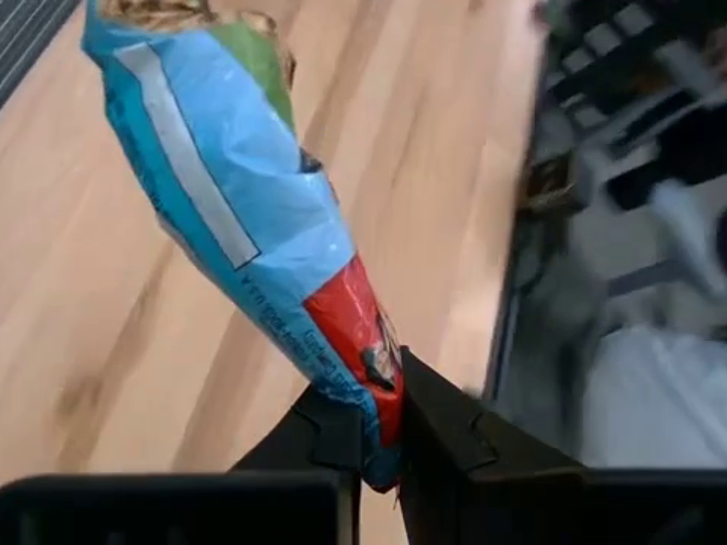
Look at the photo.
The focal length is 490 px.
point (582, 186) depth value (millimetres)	380
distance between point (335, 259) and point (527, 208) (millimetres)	352
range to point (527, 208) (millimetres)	400
